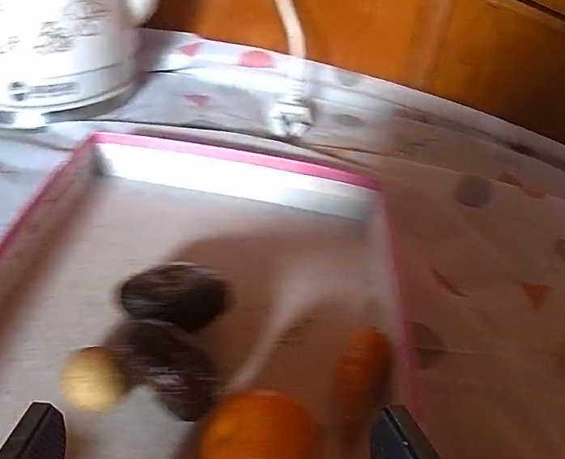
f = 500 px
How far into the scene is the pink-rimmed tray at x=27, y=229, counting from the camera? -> 9 in
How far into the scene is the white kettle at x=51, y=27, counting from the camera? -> 13 in
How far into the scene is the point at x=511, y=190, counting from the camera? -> 15 in
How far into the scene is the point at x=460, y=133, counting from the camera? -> 19 in
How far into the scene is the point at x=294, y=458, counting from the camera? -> 6 in
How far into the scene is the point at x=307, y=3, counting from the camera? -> 18 in
